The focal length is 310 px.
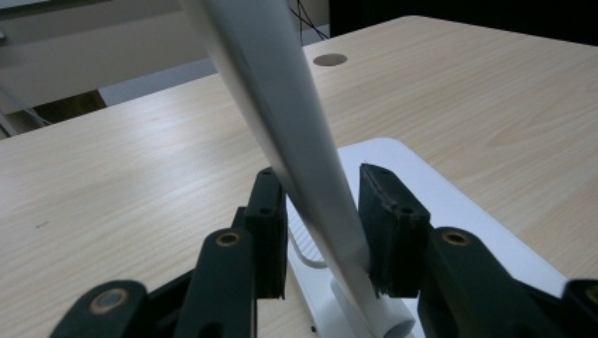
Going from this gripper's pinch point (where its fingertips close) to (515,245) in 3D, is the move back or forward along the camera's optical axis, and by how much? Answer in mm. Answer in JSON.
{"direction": "forward", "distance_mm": 51}

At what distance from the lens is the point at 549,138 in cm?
25.2

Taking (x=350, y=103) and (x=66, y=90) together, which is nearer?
(x=350, y=103)

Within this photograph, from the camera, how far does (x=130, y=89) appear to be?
209.0 cm

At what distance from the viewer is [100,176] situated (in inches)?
11.09

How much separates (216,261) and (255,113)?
32 millimetres

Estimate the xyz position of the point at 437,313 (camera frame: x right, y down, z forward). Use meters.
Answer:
(0.031, 0.032, 0.067)

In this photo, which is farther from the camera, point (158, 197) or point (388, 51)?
point (388, 51)

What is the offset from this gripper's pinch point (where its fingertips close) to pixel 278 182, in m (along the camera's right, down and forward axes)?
(-0.015, -0.004, -0.022)

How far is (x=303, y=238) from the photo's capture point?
174 millimetres

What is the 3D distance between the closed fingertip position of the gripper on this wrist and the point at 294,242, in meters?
0.071

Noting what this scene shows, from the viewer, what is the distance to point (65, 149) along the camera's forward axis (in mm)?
328

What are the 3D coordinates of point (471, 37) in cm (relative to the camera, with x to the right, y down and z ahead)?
(26.0, -19.8, 45.5)

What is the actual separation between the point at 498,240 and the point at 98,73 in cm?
161.2

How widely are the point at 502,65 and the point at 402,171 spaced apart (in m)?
0.259

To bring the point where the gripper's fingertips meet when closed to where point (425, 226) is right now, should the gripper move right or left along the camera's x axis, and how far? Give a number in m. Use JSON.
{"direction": "right", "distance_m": 0.021}

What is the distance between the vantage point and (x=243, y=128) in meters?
0.319

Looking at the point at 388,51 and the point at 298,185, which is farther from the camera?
the point at 388,51

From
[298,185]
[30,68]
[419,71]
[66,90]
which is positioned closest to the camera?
[298,185]

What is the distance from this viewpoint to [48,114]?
4.812 feet

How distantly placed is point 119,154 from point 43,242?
0.110 meters

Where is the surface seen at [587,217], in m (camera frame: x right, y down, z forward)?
(0.180, 0.030, 0.189)

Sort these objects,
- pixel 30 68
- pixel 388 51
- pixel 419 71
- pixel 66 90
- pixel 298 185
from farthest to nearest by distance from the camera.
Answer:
pixel 66 90
pixel 30 68
pixel 388 51
pixel 419 71
pixel 298 185

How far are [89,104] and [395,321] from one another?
1.895m

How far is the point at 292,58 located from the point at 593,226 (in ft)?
0.763

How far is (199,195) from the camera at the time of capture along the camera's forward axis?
24.5 centimetres

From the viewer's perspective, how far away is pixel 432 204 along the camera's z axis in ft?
0.635
